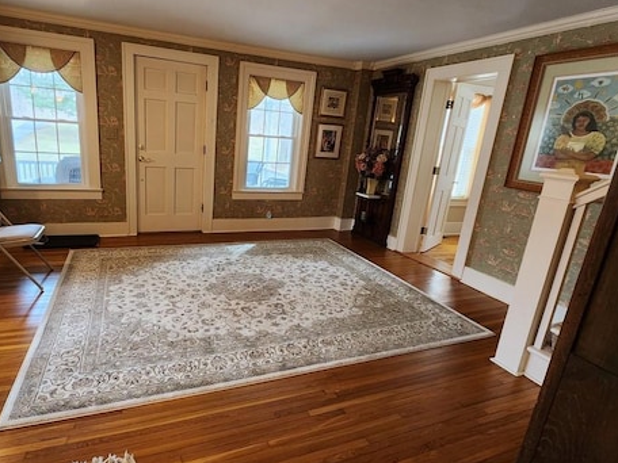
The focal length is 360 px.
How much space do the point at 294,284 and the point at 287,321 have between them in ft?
2.15

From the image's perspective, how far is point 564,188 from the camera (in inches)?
83.9

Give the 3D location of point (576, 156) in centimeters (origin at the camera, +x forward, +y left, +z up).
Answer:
(302, -202, 57)

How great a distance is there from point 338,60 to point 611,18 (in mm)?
2746

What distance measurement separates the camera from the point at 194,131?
14.2 ft

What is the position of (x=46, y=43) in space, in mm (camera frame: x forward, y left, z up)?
(3348, 2637, 1886)

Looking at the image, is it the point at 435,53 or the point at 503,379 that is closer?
the point at 503,379

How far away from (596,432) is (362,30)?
3.36m

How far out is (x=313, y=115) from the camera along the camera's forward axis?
4.93m

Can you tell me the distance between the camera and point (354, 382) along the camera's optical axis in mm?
2078

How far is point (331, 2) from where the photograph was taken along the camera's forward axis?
9.06 ft

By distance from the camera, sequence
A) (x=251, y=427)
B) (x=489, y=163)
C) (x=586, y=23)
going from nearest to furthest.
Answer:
(x=251, y=427) < (x=586, y=23) < (x=489, y=163)

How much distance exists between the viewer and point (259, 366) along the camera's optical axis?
209 centimetres

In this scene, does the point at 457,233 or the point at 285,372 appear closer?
the point at 285,372

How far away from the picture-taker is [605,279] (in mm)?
1294

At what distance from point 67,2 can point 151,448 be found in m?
3.58

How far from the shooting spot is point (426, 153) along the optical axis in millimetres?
4430

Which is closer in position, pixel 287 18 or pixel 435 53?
pixel 287 18

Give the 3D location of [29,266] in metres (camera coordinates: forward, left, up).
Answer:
(3.04, 2.57, -0.32)

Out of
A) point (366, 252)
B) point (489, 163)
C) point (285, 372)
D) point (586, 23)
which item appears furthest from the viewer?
point (366, 252)

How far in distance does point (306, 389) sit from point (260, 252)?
221 cm

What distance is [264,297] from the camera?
116 inches

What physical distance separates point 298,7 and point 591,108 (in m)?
2.33
